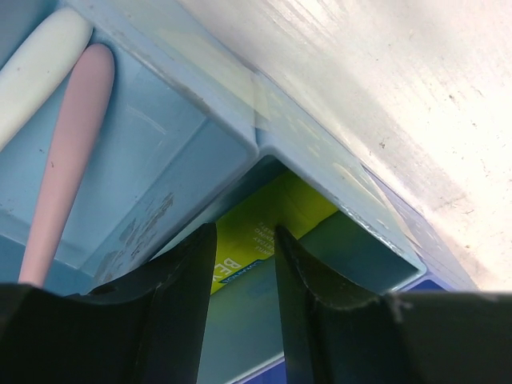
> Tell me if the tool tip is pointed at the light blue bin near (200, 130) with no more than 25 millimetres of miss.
No.
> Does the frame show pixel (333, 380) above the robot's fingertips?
No.
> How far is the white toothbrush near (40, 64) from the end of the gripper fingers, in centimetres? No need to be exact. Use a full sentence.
The white toothbrush near (40, 64) sits 10 centimetres from the gripper's fingertips.
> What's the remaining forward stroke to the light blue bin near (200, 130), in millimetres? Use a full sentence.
The light blue bin near (200, 130) lies ahead of the gripper tips, along the gripper axis, by 31 millimetres.
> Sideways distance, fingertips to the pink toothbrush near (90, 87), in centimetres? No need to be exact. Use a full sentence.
The left/right gap between the gripper fingers and the pink toothbrush near (90, 87) measures 6 centimetres to the left.
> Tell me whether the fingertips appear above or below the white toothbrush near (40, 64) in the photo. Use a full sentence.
The fingertips appear below the white toothbrush near (40, 64) in the photo.
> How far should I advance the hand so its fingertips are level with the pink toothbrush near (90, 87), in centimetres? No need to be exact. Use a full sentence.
For the fingertips to be even with the pink toothbrush near (90, 87), the arm must advance 3 centimetres.
